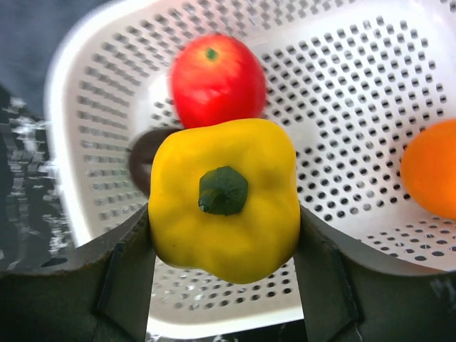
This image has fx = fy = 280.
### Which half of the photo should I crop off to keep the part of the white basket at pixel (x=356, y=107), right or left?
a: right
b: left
b

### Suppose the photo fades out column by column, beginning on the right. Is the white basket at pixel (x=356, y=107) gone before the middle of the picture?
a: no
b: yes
b

